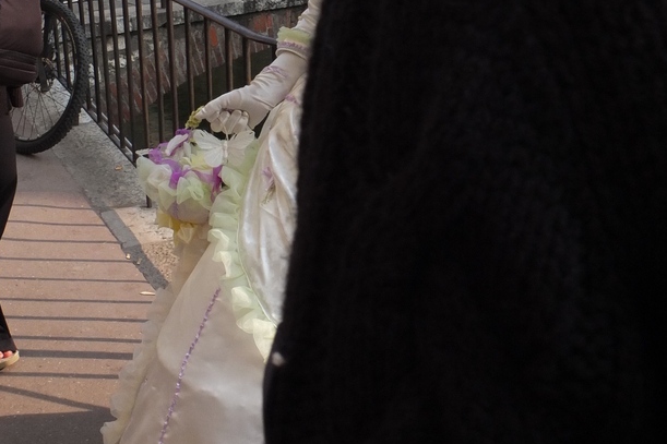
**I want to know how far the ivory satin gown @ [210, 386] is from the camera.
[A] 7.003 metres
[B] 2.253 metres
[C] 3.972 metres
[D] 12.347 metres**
B

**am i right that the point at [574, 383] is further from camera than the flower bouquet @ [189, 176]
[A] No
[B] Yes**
A

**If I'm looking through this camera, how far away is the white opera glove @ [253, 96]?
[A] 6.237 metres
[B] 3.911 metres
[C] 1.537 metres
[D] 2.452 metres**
D

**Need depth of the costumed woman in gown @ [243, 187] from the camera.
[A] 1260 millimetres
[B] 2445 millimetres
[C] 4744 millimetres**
B

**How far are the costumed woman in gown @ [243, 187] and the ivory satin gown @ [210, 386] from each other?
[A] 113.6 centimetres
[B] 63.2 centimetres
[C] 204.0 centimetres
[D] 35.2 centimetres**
D

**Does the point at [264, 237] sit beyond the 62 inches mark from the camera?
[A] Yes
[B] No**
A

